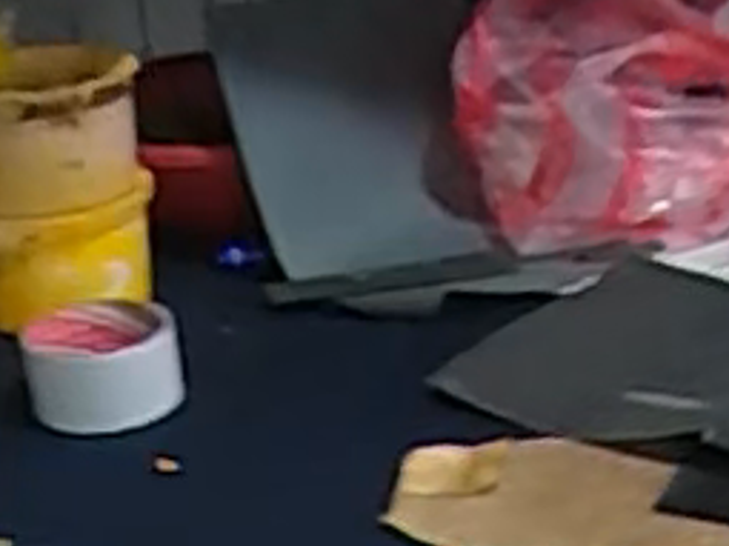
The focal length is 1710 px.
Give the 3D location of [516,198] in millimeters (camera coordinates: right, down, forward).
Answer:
(104, -51, 1172)

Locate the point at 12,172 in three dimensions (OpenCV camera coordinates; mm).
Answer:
(-205, -58, 1049)

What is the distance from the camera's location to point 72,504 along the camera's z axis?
36.86 inches

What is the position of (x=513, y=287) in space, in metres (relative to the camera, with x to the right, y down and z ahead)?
(0.097, 0.009, 1.113)

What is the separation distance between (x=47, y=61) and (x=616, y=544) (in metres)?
0.499

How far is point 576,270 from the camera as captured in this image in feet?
3.689

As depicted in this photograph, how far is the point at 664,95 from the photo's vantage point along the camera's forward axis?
119.4 cm

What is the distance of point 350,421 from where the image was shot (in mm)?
960

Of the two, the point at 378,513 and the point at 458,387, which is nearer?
the point at 378,513

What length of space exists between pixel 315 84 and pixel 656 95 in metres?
0.239

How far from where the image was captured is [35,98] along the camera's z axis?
3.422 ft

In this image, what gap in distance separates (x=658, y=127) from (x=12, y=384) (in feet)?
1.448

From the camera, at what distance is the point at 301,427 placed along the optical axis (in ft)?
3.175

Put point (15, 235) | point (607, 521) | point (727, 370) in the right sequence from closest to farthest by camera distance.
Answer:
point (607, 521) → point (727, 370) → point (15, 235)

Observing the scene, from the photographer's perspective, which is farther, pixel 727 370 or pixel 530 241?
pixel 530 241

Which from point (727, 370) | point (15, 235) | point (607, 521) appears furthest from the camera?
point (15, 235)

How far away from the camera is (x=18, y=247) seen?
109.6 centimetres

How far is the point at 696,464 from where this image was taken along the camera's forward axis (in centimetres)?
87.4

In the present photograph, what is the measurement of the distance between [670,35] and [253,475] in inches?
18.32

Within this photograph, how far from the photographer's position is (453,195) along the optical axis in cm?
126.6

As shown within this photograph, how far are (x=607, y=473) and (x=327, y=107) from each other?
0.433m

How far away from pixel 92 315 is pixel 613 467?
33.2 centimetres

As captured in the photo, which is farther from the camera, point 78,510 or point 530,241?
point 530,241
